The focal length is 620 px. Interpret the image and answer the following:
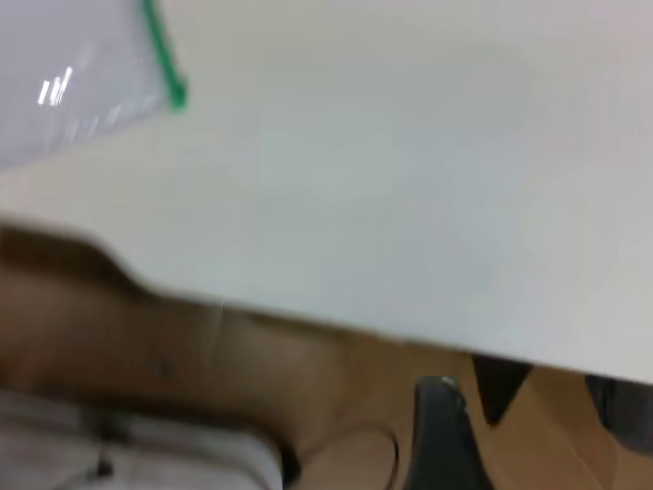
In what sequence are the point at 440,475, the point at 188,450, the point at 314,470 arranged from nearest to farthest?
the point at 440,475, the point at 188,450, the point at 314,470

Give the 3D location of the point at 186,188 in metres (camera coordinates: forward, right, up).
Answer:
(0.415, -0.090, 0.041)

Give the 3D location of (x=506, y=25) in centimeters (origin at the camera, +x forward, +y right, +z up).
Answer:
(42.1, 12.5, 15.2)

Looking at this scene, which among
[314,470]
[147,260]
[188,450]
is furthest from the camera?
[314,470]

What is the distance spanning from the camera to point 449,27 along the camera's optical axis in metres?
0.421

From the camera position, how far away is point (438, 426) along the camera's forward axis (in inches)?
4.02

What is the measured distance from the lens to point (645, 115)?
1.381 ft

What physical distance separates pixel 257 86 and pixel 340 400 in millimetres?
794

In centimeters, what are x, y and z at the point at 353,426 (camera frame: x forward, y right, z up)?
(111.4, 5.8, -31.5)

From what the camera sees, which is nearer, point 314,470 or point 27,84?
point 27,84

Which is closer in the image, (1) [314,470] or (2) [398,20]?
(2) [398,20]

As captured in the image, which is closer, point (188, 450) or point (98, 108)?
point (98, 108)

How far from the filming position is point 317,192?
41.6 cm

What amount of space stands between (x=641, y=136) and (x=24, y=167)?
1.347 ft

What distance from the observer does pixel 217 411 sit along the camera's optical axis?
109.4cm

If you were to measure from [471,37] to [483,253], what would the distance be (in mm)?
146

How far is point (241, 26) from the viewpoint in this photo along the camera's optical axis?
1.373ft

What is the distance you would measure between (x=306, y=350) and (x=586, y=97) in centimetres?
76.9

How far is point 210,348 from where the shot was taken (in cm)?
109.9

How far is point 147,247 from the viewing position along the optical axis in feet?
1.353

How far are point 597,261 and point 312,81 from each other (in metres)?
0.225

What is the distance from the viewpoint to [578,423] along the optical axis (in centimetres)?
119.5

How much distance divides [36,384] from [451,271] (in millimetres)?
913
